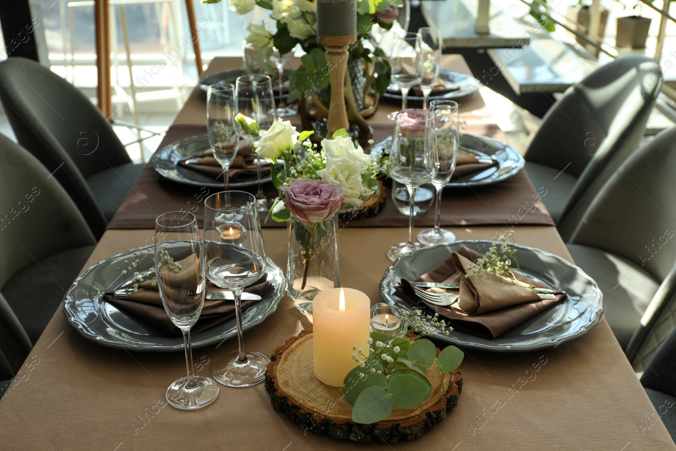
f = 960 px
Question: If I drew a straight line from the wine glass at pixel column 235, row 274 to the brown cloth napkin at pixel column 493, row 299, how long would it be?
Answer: 35.2 cm

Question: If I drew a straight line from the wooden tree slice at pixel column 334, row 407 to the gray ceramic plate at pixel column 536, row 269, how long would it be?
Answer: 43.7 cm

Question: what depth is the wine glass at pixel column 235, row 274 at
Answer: 118.5 cm

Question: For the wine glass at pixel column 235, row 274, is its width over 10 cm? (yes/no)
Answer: no

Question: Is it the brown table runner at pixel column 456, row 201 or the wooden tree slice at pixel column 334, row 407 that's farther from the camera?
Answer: the brown table runner

